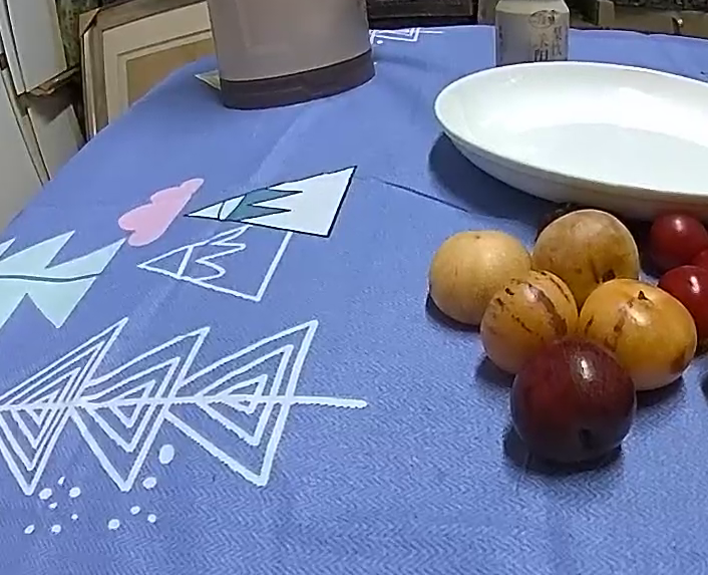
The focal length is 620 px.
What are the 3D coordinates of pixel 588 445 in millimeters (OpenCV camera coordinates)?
(71, 47, 174)

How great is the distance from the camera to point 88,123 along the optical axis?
62.12 inches

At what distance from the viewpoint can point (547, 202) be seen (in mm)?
332

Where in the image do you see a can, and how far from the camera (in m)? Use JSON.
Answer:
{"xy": [533, 26], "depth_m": 0.485}

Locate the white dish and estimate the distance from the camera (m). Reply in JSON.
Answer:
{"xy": [633, 134], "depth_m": 0.401}

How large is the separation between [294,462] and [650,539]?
0.121m

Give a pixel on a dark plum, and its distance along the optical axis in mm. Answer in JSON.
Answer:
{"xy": [571, 401], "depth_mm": 172}

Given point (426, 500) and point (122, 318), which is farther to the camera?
point (122, 318)

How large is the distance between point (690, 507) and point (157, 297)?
0.267 m

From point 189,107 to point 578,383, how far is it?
1.786 ft

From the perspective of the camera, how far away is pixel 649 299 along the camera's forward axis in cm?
20.3

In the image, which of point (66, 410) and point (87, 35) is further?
point (87, 35)

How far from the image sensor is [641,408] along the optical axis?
201 mm

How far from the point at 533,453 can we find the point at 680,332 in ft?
0.220

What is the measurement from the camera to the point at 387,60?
0.644m

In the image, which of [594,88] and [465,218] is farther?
[594,88]

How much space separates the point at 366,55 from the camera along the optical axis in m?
0.595

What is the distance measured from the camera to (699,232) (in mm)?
253

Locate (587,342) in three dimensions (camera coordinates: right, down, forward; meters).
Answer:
(0.074, 0.016, 0.186)

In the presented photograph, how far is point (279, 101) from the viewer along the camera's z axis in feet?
1.863
